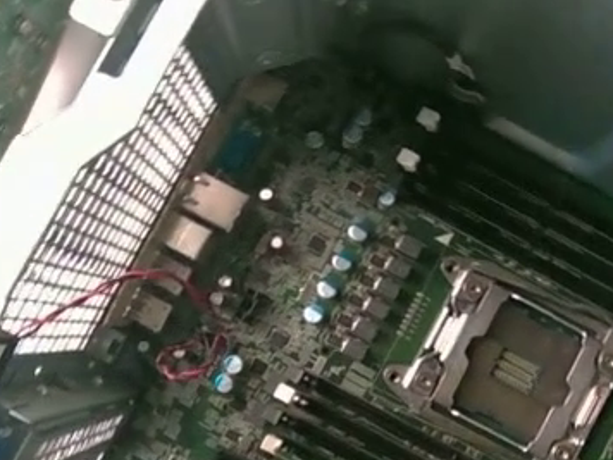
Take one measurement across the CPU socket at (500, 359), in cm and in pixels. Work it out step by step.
True span ≈ 8.5 cm
Edge pixels: (433, 326), (601, 409)
Span in the image = sqrt((601 - 433)^2 + (409 - 326)^2) = 187 px
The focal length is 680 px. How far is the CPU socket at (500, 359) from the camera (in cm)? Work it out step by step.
Depth = focal length * true span / span in the image = 680 * 8.5 / 187 = 30.9 cm
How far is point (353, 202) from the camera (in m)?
0.31
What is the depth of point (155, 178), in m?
0.25
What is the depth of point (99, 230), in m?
0.23
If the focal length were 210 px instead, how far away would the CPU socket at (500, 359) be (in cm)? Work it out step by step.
Depth = focal length * true span / span in the image = 210 * 8.5 / 187 = 9.5 cm
